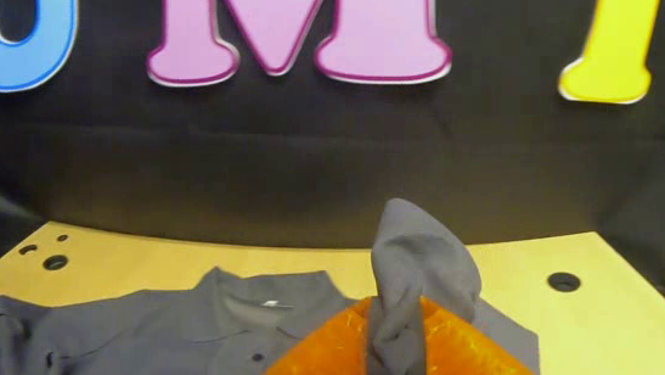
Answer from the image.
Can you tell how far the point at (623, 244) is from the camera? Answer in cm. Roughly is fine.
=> 58 cm
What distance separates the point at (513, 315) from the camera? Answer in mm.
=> 452 mm
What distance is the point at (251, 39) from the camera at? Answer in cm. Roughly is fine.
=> 40 cm
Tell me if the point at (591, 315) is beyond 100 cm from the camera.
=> No
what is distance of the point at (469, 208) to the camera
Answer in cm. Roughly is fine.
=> 56 cm
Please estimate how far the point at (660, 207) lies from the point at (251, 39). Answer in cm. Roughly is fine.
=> 73 cm
